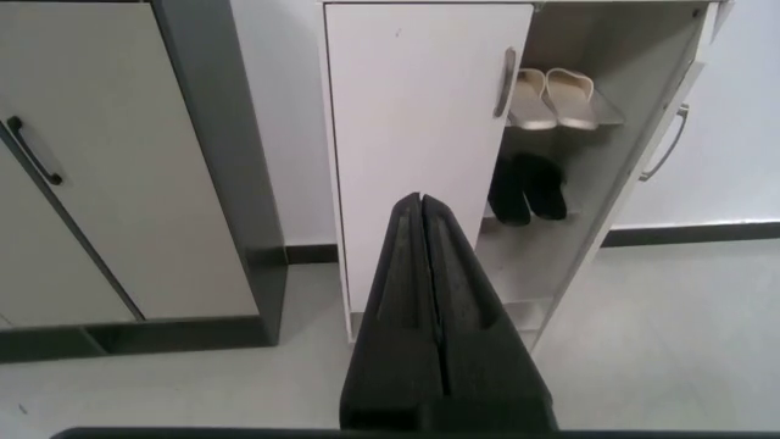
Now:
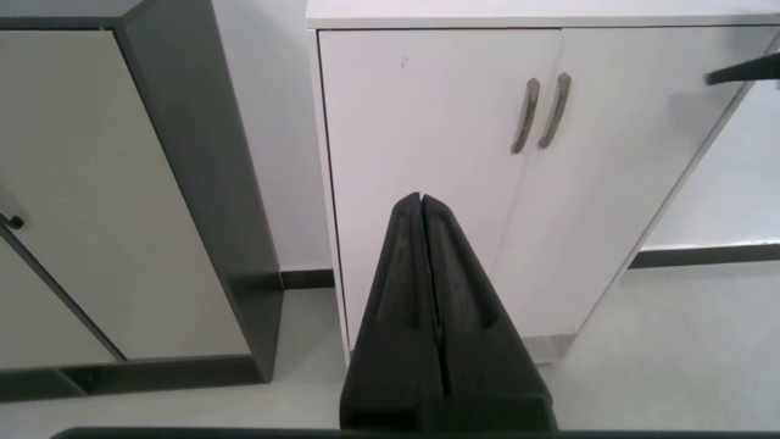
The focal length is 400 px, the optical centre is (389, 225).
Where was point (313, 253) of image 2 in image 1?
[317, 228]
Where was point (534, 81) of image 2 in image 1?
[511, 50]
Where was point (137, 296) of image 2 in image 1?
[158, 255]
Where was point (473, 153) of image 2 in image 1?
[460, 116]
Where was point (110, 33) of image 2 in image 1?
[148, 5]
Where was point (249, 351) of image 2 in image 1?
[257, 312]
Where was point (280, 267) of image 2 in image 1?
[285, 242]
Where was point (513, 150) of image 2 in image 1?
[495, 114]
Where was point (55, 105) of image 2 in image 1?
[97, 70]
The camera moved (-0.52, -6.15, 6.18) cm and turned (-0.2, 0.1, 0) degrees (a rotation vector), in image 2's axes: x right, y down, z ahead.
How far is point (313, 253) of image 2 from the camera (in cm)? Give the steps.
In image 1: (317, 228)
Lens distortion: small
Without the rotation = (317, 228) rotated by (0.2, -0.1, 0) degrees = (316, 227)
Parallax in y = 227 - 253 = -26 px
Pixels from centre = 227 - 225 = 2 px
Depth = (focal length * move down - pixels from centre * move ahead) / parallax = (400 * (-6.15) - 2 * 6.18) / (-26) = (-2460 - 12.36) / (-26) = -2472.36 / (-26) = 95.1 cm
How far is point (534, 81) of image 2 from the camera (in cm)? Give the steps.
In image 1: (511, 50)
Lens distortion: small
Without the rotation = (511, 50) rotated by (0.2, -0.1, 0) degrees = (510, 48)
Parallax in y = 48 - 81 = -33 px
Pixels from centre = 48 - 225 = -177 px
Depth = (focal length * move down - pixels from centre * move ahead) / parallax = (400 * (-6.15) - (-177) * 6.18) / (-33) = (-2460 - (-1093.86)) / (-33) = -1366.14 / (-33) = 41.4 cm
